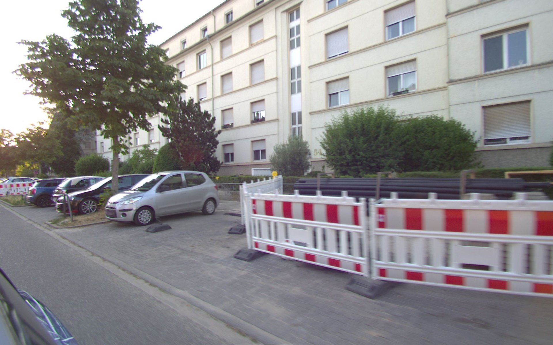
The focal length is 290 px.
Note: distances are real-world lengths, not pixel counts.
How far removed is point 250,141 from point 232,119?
10.3 feet

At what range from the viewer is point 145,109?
930 cm

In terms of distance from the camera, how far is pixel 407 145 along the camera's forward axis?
36.2 feet

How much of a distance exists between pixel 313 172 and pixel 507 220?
529 inches

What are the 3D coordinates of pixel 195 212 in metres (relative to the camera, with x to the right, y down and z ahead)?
(-2.32, 1.22, 8.65)

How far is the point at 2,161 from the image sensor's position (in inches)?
1259

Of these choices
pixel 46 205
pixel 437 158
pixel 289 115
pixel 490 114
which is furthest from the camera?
pixel 289 115

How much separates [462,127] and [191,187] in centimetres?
1025

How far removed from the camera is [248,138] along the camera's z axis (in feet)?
75.5

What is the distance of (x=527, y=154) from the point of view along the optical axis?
11.3 metres

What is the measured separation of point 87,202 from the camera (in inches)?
435

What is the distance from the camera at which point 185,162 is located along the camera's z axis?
2174 centimetres

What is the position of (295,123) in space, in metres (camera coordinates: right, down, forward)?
(1.79, -3.70, 22.56)

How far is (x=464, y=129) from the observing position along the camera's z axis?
1137 cm

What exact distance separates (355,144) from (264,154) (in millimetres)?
12695

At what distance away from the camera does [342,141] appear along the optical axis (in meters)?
11.3

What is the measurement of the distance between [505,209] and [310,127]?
1637 cm

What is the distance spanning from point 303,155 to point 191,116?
13.1 m

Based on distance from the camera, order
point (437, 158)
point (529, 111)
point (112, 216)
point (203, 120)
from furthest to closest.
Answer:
point (203, 120) > point (529, 111) > point (437, 158) > point (112, 216)

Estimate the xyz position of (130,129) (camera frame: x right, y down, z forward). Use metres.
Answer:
(-5.07, -1.47, 10.29)

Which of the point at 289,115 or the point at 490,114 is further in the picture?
the point at 289,115

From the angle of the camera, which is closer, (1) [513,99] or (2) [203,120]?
(1) [513,99]

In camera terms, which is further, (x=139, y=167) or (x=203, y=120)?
(x=139, y=167)
